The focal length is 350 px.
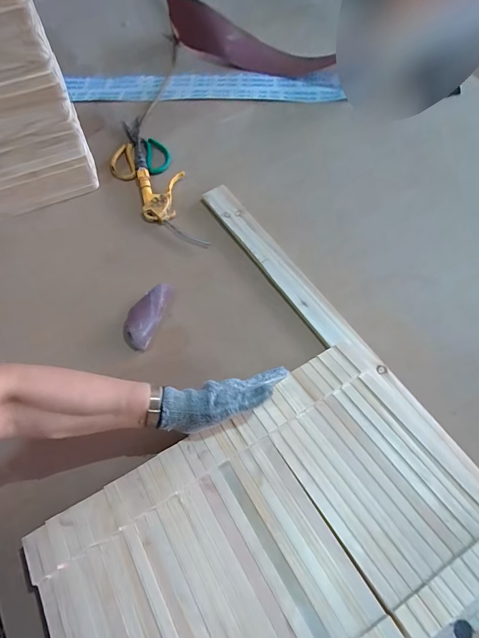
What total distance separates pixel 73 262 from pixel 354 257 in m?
0.53

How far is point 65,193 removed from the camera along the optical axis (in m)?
0.70

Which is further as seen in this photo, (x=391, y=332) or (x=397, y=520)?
(x=391, y=332)

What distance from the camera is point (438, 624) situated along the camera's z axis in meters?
0.33

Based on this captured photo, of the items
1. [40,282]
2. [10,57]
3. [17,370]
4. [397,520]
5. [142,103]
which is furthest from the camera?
[142,103]

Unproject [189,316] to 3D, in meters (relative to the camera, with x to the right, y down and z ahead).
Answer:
(-0.088, -0.001, 0.598)

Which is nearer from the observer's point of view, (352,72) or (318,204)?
(318,204)

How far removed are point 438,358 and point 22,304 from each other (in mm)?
718

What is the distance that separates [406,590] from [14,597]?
0.52 m

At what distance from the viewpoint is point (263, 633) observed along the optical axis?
13.18 inches

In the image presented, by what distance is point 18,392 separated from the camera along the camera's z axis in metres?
0.33

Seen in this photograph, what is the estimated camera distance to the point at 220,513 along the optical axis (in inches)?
15.68

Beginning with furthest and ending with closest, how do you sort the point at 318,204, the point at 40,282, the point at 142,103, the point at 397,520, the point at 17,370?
the point at 142,103
the point at 318,204
the point at 40,282
the point at 397,520
the point at 17,370

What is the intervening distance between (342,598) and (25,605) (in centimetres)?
44.6

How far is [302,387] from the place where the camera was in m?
0.48

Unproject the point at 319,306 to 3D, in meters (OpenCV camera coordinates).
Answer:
(0.129, -0.017, 0.593)

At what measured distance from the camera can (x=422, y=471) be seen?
0.42 m

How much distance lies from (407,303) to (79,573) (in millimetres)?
602

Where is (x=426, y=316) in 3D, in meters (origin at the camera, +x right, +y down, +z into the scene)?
(0.299, 0.000, 0.593)

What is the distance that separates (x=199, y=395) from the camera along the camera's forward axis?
1.350 feet

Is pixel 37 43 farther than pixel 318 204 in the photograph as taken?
No

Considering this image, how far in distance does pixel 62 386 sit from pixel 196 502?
21.1 centimetres

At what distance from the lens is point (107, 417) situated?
37.7cm
